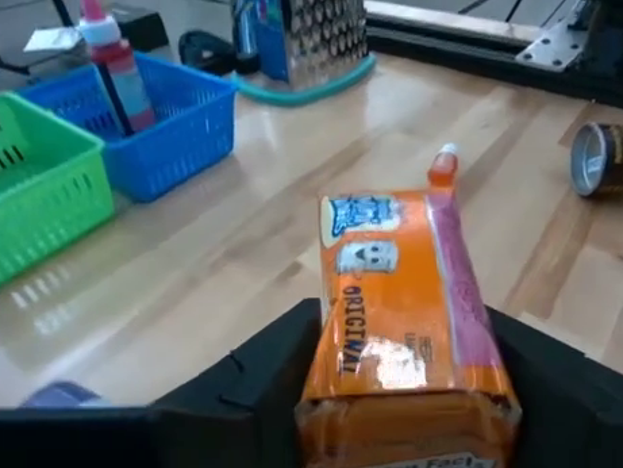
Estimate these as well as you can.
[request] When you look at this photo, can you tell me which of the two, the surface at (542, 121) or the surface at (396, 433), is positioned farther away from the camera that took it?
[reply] the surface at (542, 121)
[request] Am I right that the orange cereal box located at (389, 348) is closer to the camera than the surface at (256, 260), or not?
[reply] yes
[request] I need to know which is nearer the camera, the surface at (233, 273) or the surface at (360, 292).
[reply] the surface at (360, 292)
